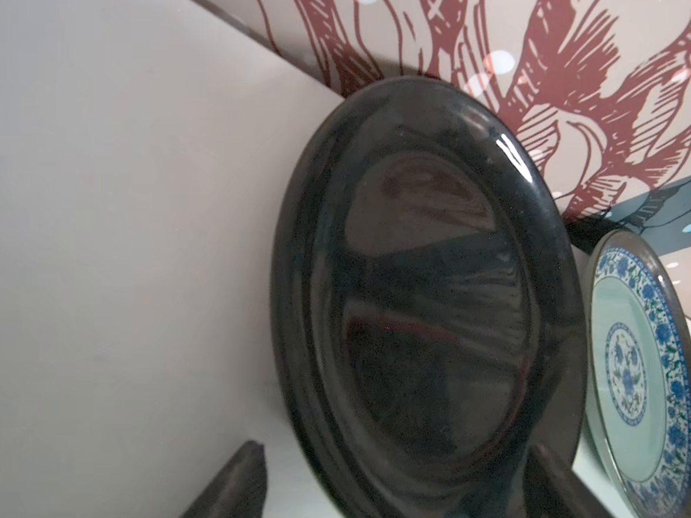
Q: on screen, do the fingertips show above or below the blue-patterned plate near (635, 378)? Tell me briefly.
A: In the camera image, the fingertips are below the blue-patterned plate near (635, 378).
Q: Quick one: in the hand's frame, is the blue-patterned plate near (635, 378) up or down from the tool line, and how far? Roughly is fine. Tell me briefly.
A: Move 0.09m down.
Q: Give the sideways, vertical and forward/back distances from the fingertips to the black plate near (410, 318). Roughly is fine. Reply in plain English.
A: 0.01m to the right, 0.00m up and 0.05m forward in the gripper frame.
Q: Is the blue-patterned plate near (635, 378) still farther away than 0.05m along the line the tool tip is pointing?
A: Yes.
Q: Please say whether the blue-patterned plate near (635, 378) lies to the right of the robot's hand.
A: Yes.
